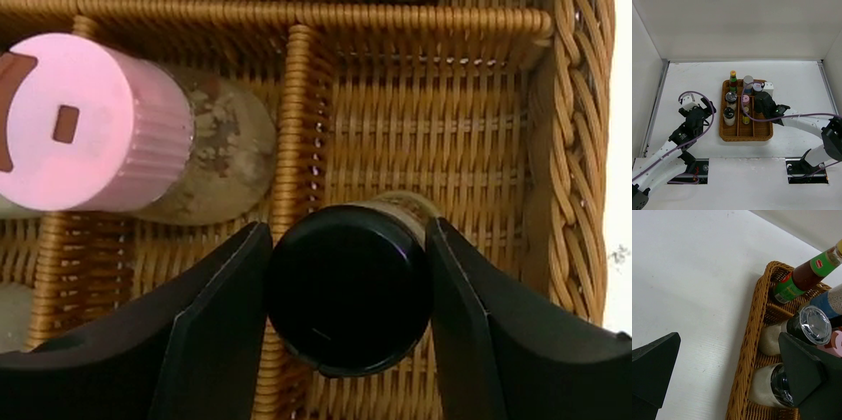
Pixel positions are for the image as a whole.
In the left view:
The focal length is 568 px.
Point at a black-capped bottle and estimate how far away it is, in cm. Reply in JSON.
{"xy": [347, 293], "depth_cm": 12.6}
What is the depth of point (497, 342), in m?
0.072
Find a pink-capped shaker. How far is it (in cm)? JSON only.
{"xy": [80, 122], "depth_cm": 14.3}
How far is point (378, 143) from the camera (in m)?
0.242
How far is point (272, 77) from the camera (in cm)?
24.9
